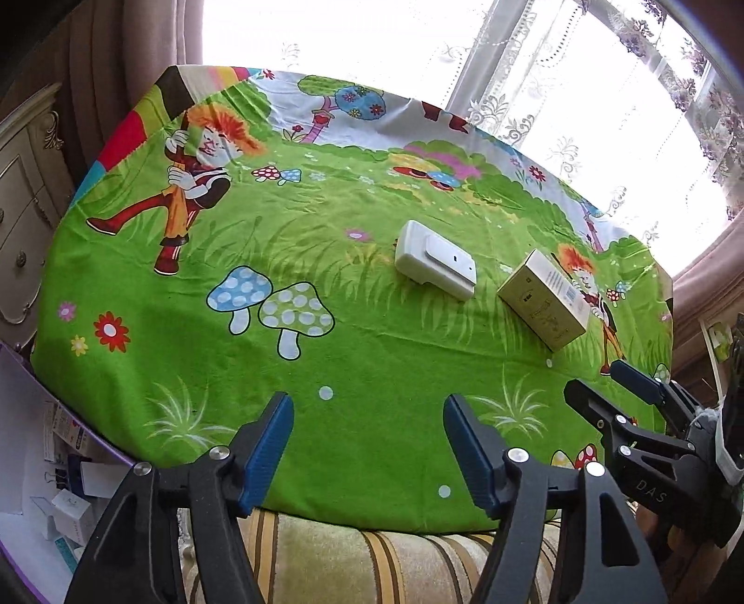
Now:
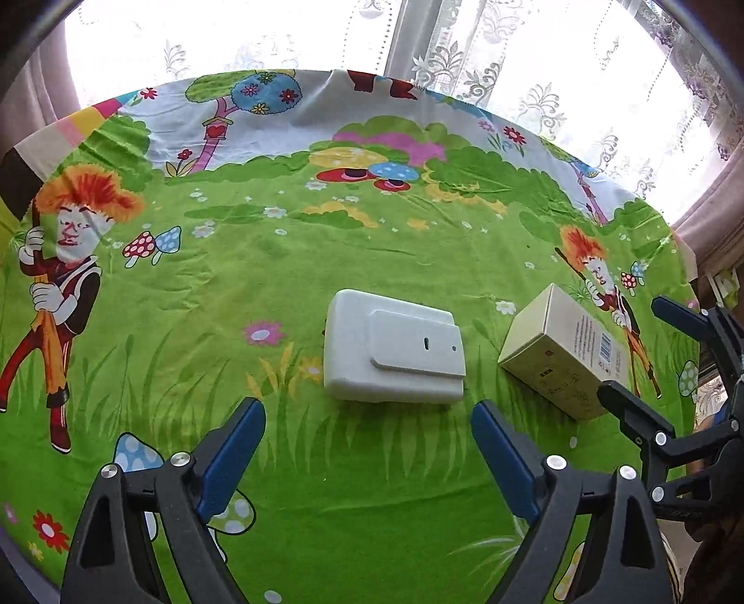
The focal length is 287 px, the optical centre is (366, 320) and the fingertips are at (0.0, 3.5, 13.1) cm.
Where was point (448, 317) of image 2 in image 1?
[469, 256]
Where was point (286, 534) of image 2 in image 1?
[352, 342]
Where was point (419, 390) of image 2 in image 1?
[449, 278]
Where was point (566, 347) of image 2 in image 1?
[539, 277]
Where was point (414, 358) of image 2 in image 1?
[448, 262]
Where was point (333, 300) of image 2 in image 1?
[406, 224]
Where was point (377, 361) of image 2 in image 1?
[428, 253]
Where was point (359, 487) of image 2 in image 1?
[404, 326]
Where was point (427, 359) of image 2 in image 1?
[454, 266]
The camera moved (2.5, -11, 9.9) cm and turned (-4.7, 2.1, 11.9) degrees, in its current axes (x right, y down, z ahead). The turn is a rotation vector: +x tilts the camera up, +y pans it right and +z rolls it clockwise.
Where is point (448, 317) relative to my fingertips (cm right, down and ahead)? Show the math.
In image 1: (469, 256)
Lens distortion: too large to triangulate
Depth by eye ≈ 18.3 cm
Right of the camera ≈ 5.4 cm
Down from the camera ≈ -0.3 cm
Offset = (right, down, depth) − fingertips = (5.4, -0.3, 18.3) − (0.0, 3.5, 13.1) = (5.4, -3.8, 5.2) cm
Between the fingers? no
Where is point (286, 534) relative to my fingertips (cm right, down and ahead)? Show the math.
In image 1: (352, 342)
Lens distortion: too large to triangulate
Depth by eye ≈ 11.6 cm
Right of the camera ≈ -4.2 cm
Down from the camera ≈ 11.2 cm
Offset = (right, down, depth) − fingertips = (-4.2, 11.2, 11.6) − (0.0, 3.5, 13.1) = (-4.2, 7.7, -1.5) cm
Between the fingers? no
